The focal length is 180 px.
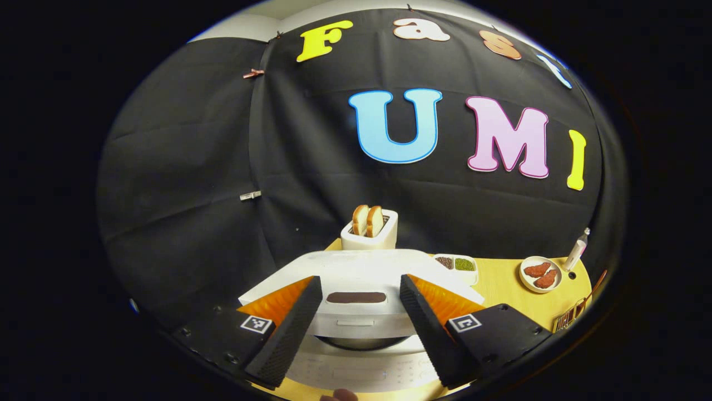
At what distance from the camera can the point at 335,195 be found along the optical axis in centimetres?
69.0

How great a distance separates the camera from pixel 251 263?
76.7 cm

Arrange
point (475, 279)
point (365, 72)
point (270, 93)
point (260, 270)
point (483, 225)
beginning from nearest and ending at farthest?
1. point (475, 279)
2. point (365, 72)
3. point (483, 225)
4. point (270, 93)
5. point (260, 270)

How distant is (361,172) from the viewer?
62.2 centimetres

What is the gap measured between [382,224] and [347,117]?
43.3 centimetres

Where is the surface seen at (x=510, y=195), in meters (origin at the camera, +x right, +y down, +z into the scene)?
(0.534, -0.037, 0.449)

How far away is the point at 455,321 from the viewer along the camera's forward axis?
0.064 metres

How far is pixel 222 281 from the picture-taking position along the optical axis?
61.4 centimetres

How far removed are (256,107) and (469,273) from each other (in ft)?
3.706

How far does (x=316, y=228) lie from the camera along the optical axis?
0.783 meters

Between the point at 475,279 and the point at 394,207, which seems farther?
the point at 394,207

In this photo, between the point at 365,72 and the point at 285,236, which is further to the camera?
the point at 285,236

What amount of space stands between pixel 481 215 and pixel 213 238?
1097mm

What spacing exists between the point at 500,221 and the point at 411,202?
1.191ft

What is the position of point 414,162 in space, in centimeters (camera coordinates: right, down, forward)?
(19.0, -15.7, 55.0)

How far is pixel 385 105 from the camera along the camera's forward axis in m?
0.505

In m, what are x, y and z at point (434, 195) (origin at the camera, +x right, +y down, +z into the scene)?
(0.264, -0.034, 0.569)

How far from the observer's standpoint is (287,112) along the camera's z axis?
61.5 cm

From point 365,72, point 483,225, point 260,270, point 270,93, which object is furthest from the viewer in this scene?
point 260,270

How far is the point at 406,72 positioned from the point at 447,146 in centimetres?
32.8

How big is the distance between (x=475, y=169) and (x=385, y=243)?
0.401 m

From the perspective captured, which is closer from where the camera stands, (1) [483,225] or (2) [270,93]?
(1) [483,225]

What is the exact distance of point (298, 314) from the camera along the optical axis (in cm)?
8.8
